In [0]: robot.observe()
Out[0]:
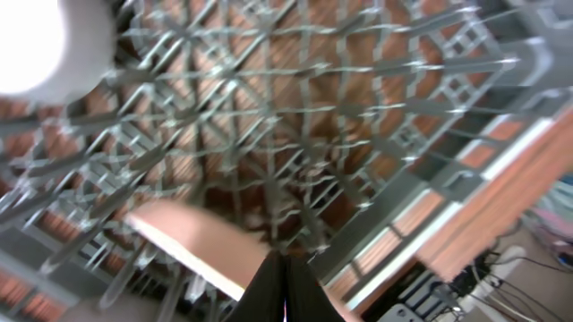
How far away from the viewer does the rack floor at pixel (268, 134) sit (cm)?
Roughly 29.7 centimeters from the viewpoint.
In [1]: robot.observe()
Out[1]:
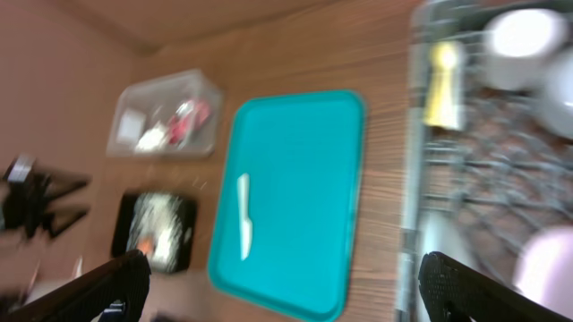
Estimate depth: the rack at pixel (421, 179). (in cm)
Depth: 38.5 centimeters.
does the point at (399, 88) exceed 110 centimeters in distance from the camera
Nope.
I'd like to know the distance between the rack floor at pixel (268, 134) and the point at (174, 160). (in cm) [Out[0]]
Around 10.1 centimeters.
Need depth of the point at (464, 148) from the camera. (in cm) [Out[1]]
It's 42.5 centimeters away.
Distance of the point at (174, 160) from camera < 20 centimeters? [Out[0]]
Nope.
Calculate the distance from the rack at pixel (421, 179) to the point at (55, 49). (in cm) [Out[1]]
Approximately 104.4 centimeters.
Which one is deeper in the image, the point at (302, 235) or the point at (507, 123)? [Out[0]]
The point at (302, 235) is the farther one.
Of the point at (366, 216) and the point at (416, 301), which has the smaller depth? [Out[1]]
The closer one is the point at (416, 301).
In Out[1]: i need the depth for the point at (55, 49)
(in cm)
That's 85.6 centimeters.
